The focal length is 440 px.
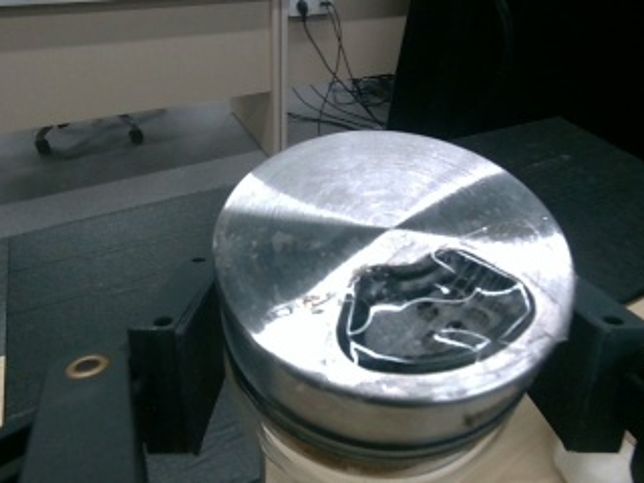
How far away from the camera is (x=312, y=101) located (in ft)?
7.995

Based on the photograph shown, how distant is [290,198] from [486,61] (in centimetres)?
123.8

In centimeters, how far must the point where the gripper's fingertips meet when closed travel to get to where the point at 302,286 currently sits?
5.1

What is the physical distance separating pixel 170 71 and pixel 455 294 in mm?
1643

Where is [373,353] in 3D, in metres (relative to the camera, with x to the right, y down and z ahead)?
(0.007, 0.015, 0.058)

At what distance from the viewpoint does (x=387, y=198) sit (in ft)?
0.249

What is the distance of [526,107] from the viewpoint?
1.025 meters

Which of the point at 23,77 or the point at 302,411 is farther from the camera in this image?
the point at 23,77

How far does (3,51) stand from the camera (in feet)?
4.108

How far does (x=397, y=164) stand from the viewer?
0.269 feet

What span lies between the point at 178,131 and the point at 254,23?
84.6 cm

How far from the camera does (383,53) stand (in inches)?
73.27

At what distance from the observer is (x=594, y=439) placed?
0.074 m

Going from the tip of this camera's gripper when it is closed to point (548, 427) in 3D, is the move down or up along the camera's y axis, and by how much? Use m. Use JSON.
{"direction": "down", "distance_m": 0.165}

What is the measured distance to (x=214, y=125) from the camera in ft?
7.456

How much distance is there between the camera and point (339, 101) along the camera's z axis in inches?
96.86

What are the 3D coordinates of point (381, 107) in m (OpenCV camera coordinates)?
(0.329, -0.739, 2.408)

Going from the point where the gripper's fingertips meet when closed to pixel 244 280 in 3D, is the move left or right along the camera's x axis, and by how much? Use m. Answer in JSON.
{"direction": "left", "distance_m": 0.023}

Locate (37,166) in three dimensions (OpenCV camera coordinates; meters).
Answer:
(-1.227, -0.325, 1.889)

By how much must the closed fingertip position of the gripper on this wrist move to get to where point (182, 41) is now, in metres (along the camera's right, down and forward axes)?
(-0.477, -0.676, 1.346)

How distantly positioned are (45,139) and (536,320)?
237.9 cm

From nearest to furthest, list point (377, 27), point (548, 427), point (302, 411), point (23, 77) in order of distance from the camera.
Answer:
point (302, 411), point (548, 427), point (23, 77), point (377, 27)

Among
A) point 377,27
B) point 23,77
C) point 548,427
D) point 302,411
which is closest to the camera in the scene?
point 302,411

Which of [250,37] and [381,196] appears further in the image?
[250,37]

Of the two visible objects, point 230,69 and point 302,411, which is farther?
point 230,69

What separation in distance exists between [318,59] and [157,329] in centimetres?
182.9
